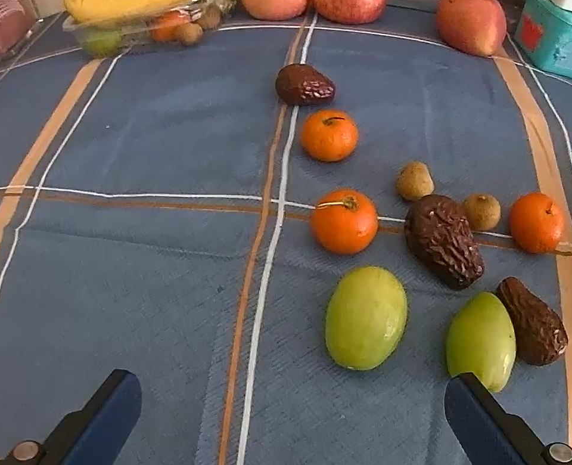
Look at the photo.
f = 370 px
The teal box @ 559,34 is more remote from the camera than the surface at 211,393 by 3.4 inches.
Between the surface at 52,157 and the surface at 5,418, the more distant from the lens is the surface at 52,157.
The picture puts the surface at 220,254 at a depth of 8.2 inches.
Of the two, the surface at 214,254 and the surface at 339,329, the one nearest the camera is the surface at 339,329.
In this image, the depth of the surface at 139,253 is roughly 8.3 inches.
